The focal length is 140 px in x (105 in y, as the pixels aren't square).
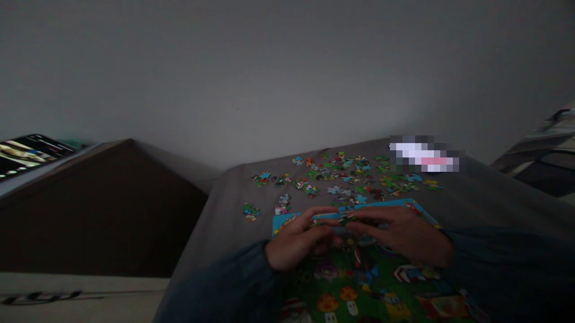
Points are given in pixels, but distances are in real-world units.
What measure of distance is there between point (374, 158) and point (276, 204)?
1.078 ft

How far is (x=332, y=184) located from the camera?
37.3 cm

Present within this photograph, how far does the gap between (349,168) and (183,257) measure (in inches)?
18.05

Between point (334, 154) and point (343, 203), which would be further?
point (334, 154)

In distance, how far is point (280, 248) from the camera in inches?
7.17

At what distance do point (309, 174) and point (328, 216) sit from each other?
6.28 inches

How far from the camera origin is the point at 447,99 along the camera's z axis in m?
0.505

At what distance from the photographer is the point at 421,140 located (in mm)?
522

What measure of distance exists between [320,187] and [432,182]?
0.247 metres

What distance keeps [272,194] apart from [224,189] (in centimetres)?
16.2

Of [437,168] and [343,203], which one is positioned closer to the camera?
[343,203]

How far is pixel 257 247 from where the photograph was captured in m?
0.199

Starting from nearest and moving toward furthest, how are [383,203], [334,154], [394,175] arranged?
[383,203] → [394,175] → [334,154]

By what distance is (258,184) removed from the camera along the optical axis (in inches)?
16.66

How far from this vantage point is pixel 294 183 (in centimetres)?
39.6

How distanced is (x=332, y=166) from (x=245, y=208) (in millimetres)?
284

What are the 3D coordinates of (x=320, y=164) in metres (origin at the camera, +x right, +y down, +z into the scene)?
(0.089, 0.009, 0.449)

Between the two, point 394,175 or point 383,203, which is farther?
point 394,175

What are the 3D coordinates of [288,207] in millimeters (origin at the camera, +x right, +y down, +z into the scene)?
(-7, 145, 343)

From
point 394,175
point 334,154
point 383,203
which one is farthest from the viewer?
point 334,154

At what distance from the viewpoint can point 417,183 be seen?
0.328 m

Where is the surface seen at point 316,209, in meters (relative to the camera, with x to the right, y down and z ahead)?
(0.041, 0.105, 0.240)

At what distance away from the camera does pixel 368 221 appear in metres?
0.238
